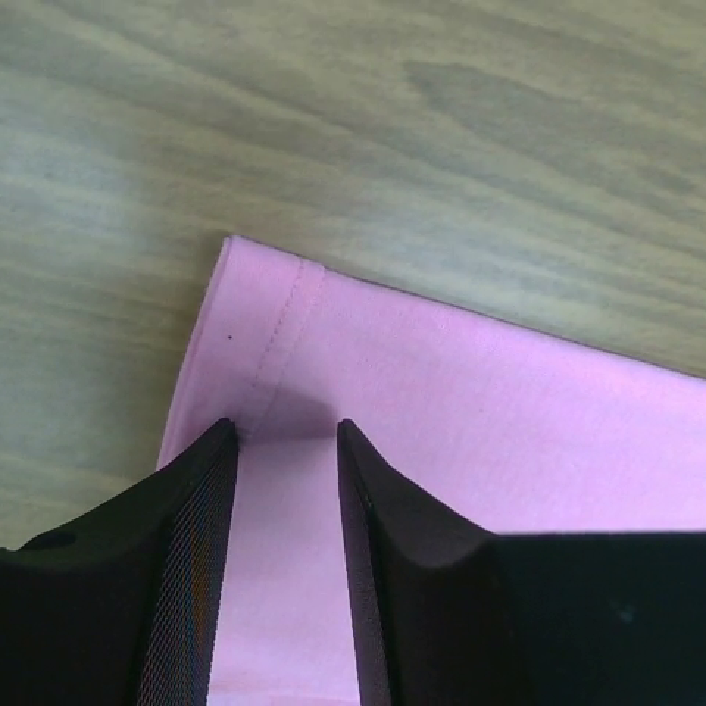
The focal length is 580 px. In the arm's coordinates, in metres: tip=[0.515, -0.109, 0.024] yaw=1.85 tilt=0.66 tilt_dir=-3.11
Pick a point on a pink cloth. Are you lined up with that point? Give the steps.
Pink cloth: at (536, 433)
Spot straight below the gripper: (282, 418)
Offset right in the image ≈ 0.073 m
Offset up in the image ≈ -0.007 m
Image right, in the arm's axes = (cos(yaw), sin(yaw)) = (cos(1.85), sin(1.85)) = (-0.276, 0.961)
Image up, in the arm's axes = (-sin(yaw), cos(yaw)) = (-0.961, -0.276)
Move = offset right × image right + offset up × image up = 0.073 × (-0.276, 0.961) + (-0.007) × (-0.961, -0.276) = (-0.013, 0.072) m
Target = tip + move = (0.515, -0.109) + (-0.013, 0.072) = (0.502, -0.037) m
Distance to move = √((-0.013)² + 0.072²) = 0.073 m
Lined up (within 0.02 m)? 0.073 ≥ 0.02, so no
